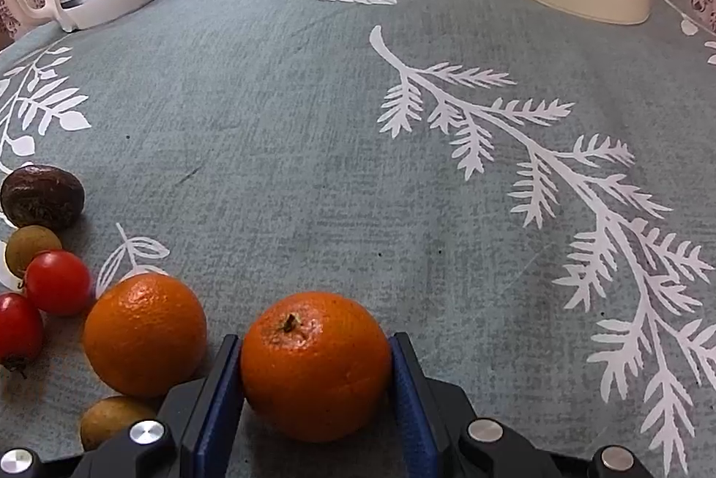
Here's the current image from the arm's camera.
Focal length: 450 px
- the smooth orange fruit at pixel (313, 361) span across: 37 millimetres.
